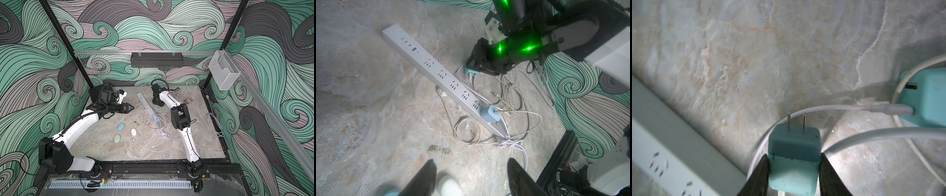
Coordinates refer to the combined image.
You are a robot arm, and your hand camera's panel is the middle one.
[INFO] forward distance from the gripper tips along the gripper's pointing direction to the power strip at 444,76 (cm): 24.3
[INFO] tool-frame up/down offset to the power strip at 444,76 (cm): 0.4 up
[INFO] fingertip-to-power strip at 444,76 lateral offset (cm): 7.3 to the left
